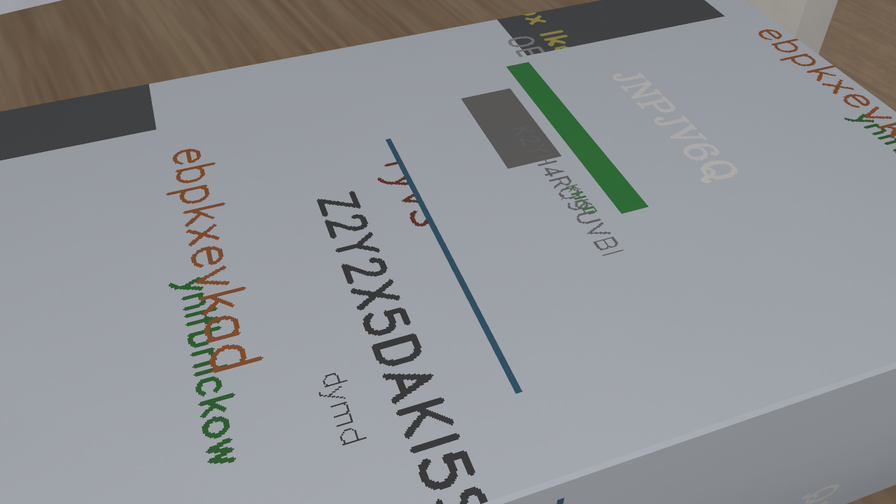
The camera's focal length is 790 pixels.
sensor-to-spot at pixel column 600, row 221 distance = 6.9 inches
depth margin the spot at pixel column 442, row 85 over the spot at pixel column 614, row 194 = 1.3 inches
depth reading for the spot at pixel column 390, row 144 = 7.7 inches
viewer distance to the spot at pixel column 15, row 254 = 6.7 inches
